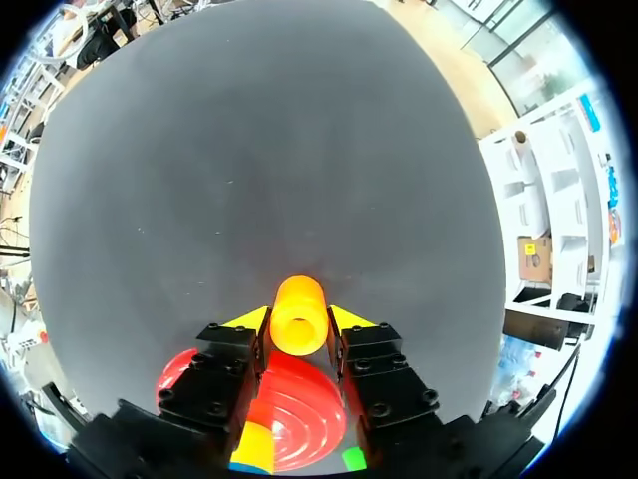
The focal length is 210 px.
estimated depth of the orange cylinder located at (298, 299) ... 104 mm.
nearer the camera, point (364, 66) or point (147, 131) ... Point (147, 131).
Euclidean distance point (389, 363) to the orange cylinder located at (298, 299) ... 55 mm.
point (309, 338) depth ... 96 mm.
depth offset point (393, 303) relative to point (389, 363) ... 88 mm.
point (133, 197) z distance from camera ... 132 mm.
